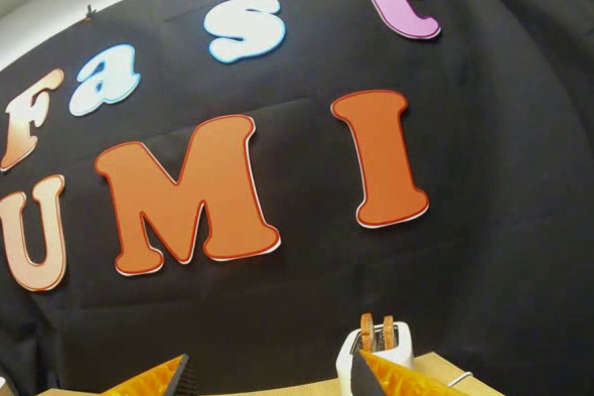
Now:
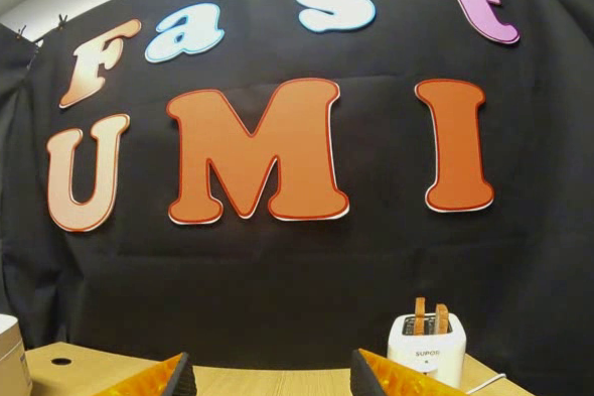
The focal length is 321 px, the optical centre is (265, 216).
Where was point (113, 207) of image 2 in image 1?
[66, 265]
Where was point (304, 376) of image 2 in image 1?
[276, 395]
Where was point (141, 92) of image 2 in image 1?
[71, 149]
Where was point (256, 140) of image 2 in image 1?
[181, 188]
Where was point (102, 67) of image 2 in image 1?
[32, 124]
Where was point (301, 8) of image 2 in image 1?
[211, 38]
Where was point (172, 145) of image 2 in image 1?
[106, 201]
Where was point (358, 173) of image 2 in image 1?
[285, 204]
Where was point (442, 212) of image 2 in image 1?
[376, 227]
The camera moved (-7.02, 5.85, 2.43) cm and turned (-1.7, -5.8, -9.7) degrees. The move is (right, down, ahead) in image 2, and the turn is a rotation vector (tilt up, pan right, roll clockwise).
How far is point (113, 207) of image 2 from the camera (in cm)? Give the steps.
In image 1: (66, 265)
Lens distortion: too large to triangulate
Depth by eye ≈ 68.6 cm
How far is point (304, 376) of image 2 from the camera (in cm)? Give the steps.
In image 1: (276, 395)
Lens distortion: too large to triangulate
Depth by eye ≈ 58.5 cm
